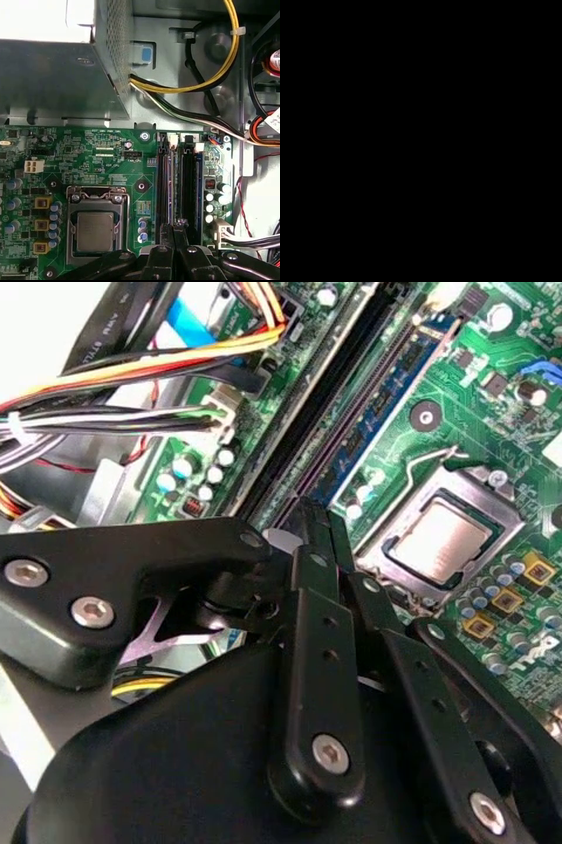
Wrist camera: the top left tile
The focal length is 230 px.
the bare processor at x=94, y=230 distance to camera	19.1 cm.
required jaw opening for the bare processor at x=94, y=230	3.0 cm.
